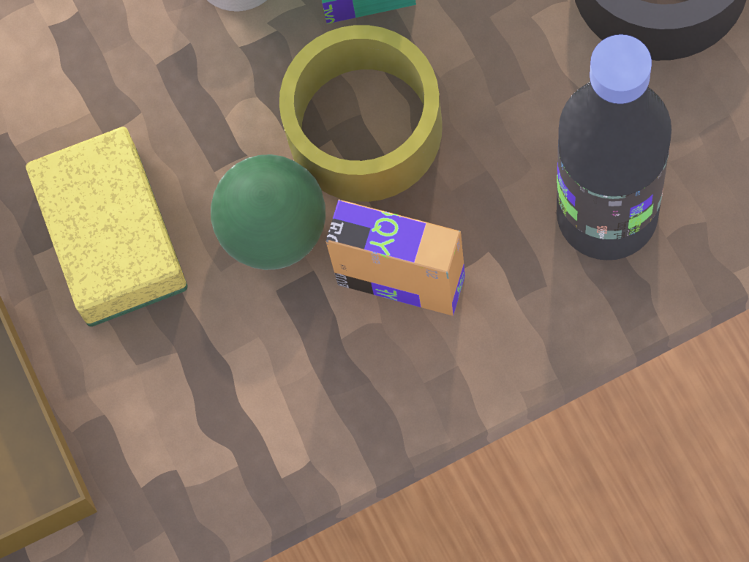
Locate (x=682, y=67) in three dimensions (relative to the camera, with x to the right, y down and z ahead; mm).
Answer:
(184, -128, 1416)

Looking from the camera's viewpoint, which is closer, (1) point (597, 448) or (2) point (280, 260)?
(2) point (280, 260)

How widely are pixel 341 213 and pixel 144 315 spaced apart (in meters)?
0.154

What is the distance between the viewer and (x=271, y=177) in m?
1.344

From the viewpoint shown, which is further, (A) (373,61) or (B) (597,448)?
(B) (597,448)

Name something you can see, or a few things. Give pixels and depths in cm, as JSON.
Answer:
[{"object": "ball", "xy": [268, 211], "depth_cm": 133.7}]

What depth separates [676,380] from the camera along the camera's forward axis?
7.576 feet

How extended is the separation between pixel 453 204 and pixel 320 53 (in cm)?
11.9

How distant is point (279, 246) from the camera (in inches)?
52.96

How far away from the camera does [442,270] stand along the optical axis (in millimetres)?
1299

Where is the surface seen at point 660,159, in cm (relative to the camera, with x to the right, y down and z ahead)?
(15.1, -6.4, 125.3)

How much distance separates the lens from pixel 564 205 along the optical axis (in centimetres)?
133.6

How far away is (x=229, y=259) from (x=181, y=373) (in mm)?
74

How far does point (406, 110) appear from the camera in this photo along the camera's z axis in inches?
55.88

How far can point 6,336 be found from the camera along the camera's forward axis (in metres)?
1.391

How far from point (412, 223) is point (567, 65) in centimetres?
17.7

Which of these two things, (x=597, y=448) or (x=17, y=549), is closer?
(x=17, y=549)

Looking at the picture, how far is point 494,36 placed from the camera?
1.430 metres
